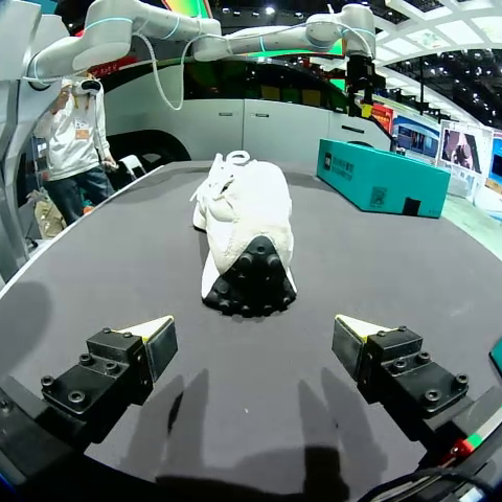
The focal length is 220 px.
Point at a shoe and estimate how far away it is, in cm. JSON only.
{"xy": [245, 225], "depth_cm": 16.1}
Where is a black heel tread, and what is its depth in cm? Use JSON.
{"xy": [250, 281], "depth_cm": 17.1}
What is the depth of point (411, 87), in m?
4.13
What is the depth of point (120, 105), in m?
2.08
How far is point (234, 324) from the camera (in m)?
0.18
